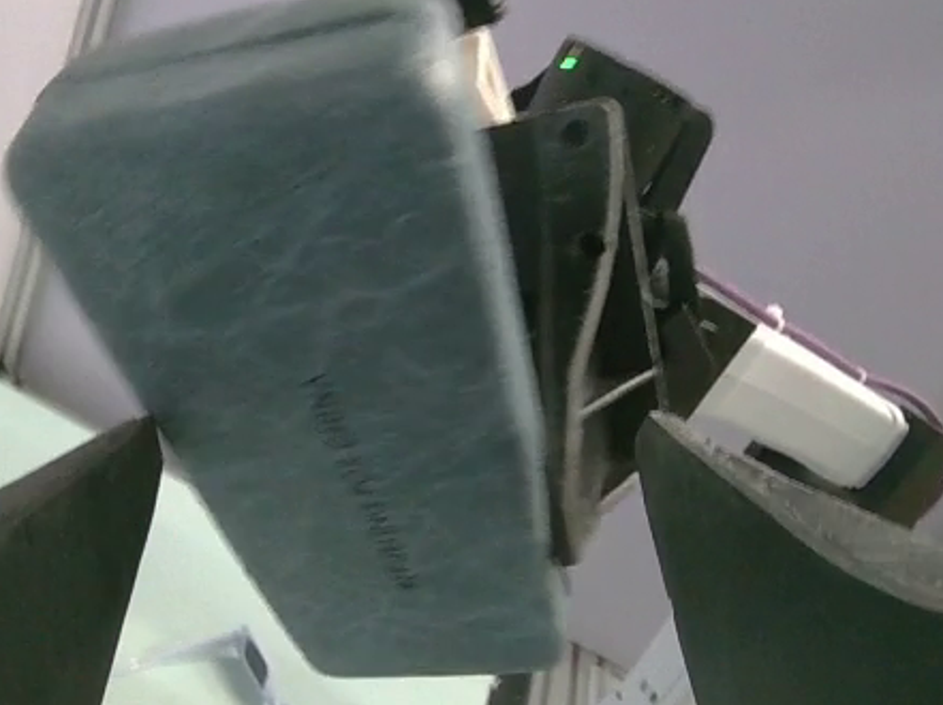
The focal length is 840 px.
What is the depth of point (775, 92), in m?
0.775
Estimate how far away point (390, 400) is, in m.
0.145
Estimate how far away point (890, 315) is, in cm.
79.6
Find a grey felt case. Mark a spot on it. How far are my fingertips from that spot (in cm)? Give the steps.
Where the fingertips would meet: pixel (392, 413), depth ≈ 14.9 cm
Grey felt case: pixel (259, 195), depth ≈ 12.2 cm
Forward = object depth - fingertip depth = 12.2 - 14.9 = -2.7 cm
Right of the fingertips ≈ -1.9 cm
Down from the fingertips ≈ -3.5 cm
Distance = √(forward² + right² + down²) = √((-2.7)² + (-1.9)² + (-3.5)²) = 4.8 cm
